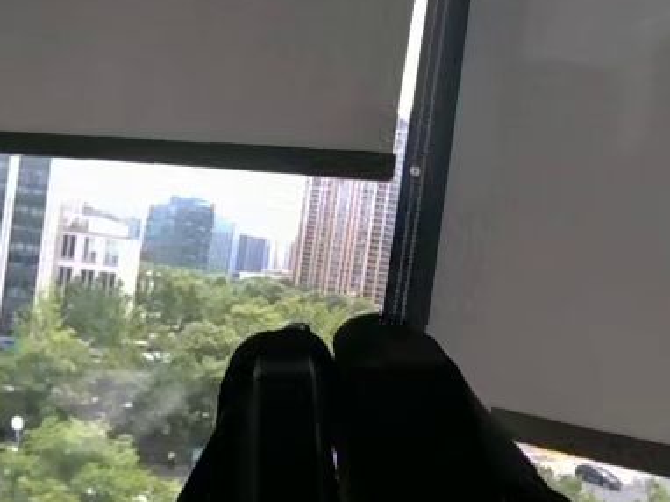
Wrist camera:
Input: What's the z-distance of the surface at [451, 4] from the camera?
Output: About 25.2 inches
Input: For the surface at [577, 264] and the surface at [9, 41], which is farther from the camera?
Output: The surface at [9, 41]
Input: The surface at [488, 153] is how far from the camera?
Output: About 25.4 inches
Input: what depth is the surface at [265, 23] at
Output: About 26.9 inches
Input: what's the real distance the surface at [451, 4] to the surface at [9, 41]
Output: About 19.8 inches
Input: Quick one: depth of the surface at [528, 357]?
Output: About 24.8 inches
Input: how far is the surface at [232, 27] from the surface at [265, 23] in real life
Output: About 1.4 inches
